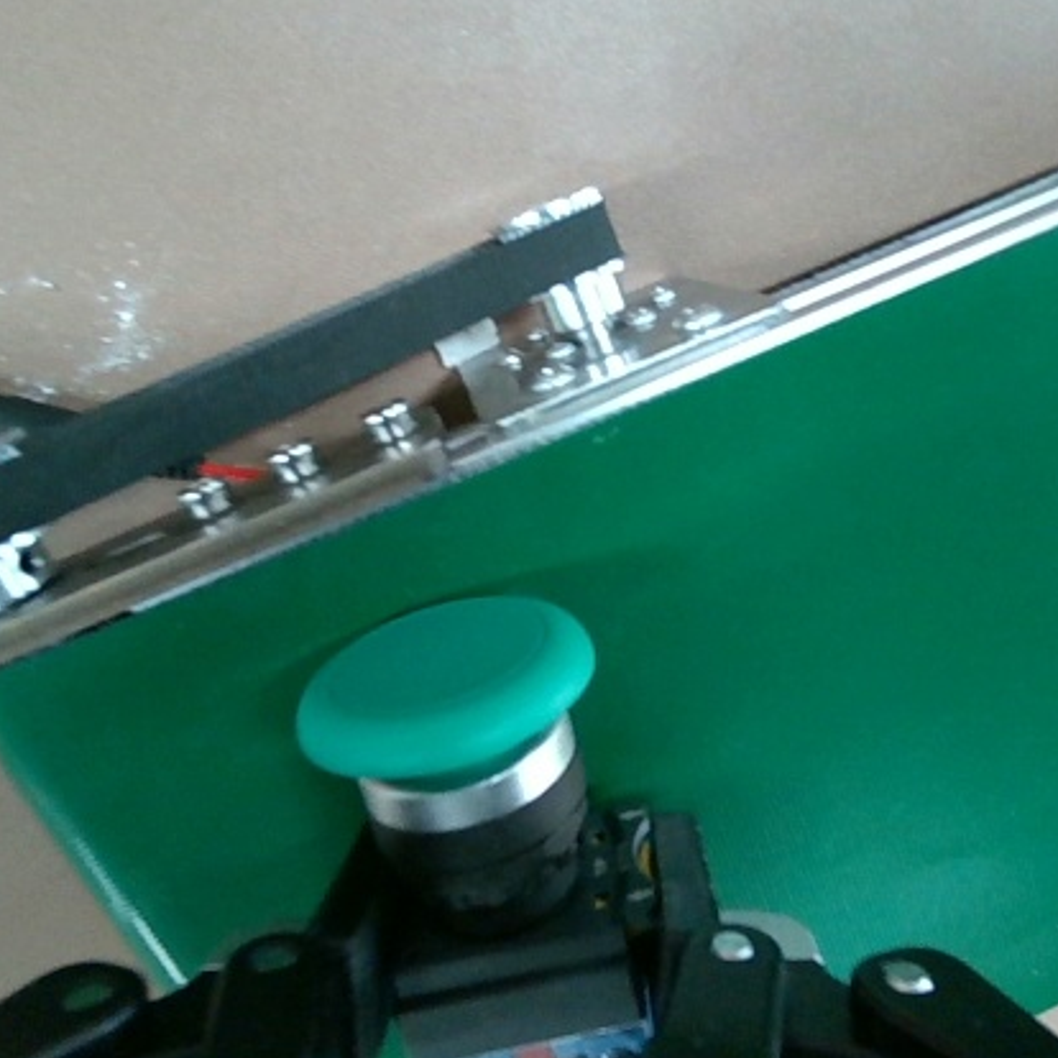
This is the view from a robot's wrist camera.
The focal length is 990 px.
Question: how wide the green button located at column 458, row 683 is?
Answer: The green button located at column 458, row 683: about 3.9 cm.

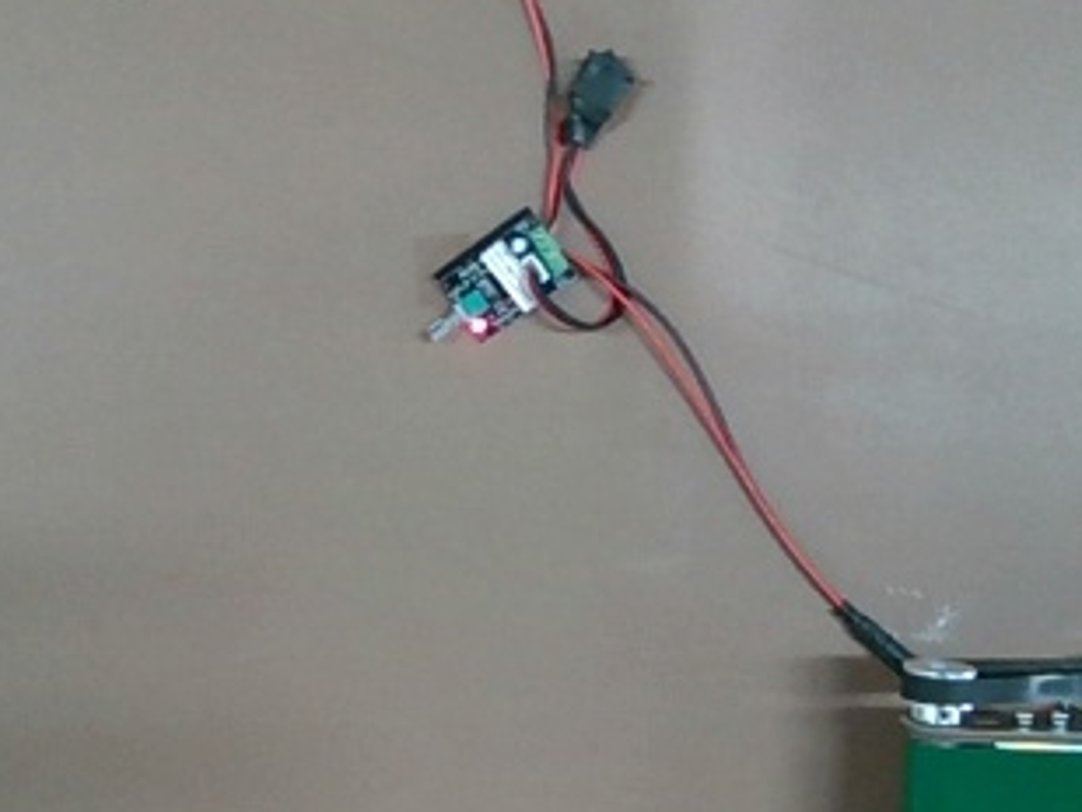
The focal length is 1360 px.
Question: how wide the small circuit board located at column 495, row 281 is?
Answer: The small circuit board located at column 495, row 281: about 3.6 cm.

